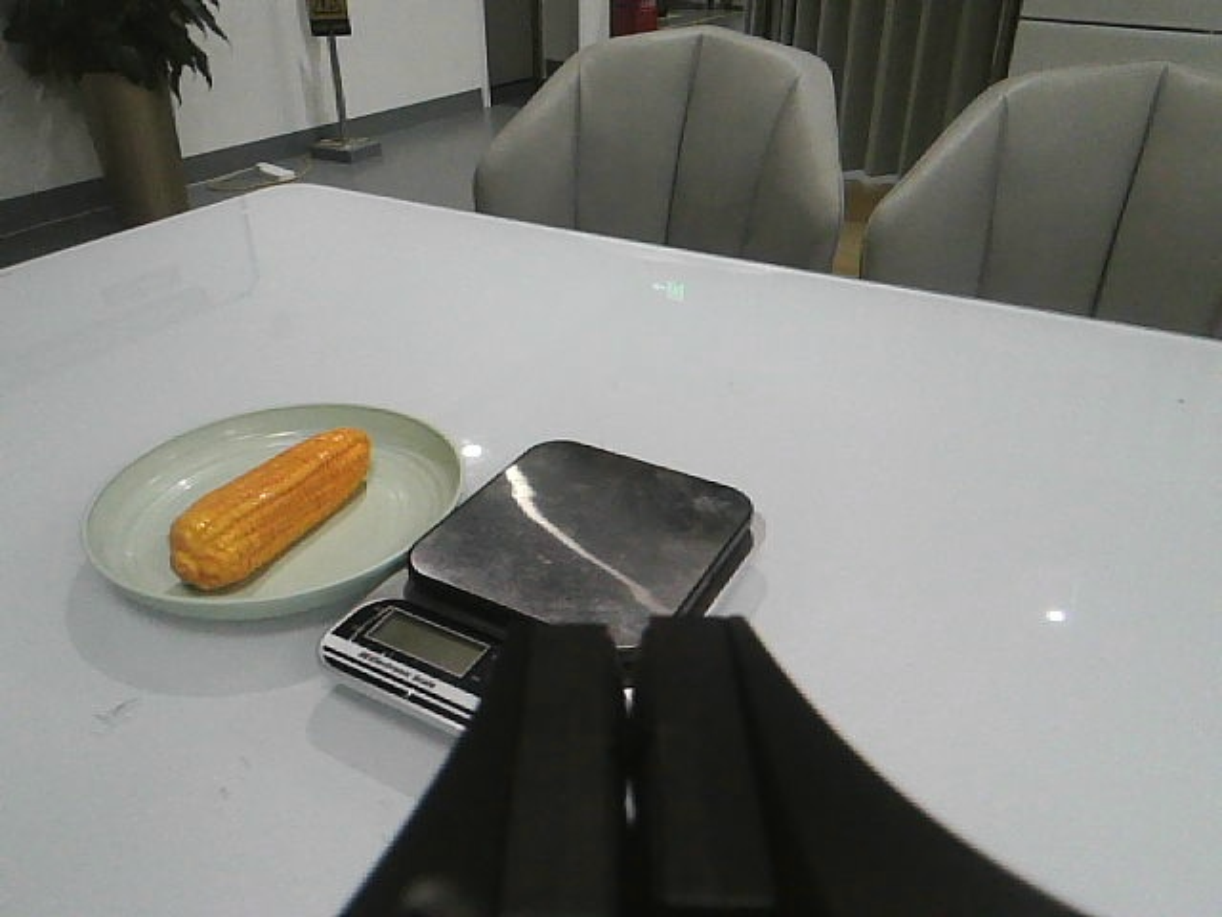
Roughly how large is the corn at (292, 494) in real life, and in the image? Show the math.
Physical size ~ 12.6 cm
Endpoints: (173, 569), (369, 447)
Apparent size = sqrt((369 - 173)**2 + (569 - 447)**2) = 231 px
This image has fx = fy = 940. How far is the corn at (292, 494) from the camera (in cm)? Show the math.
Distance from the camera = focal length * physical size / apparent size = 940 * 12.6 / 231 = 51.3 cm
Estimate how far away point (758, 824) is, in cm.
8.0
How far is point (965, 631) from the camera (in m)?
0.461
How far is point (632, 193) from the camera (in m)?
1.265
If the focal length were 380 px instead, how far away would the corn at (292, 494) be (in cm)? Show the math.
Distance from the camera = focal length * physical size / apparent size = 380 * 12.6 / 231 = 20.7 cm
